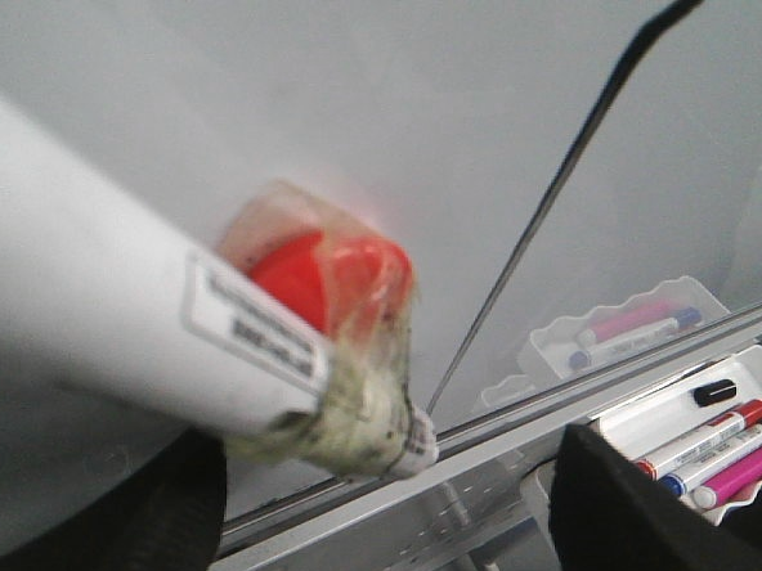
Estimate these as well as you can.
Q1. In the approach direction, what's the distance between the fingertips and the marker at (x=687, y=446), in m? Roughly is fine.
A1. About 0.28 m.

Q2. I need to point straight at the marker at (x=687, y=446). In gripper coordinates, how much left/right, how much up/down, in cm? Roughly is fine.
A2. The gripper should go 21 cm right and 19 cm down.

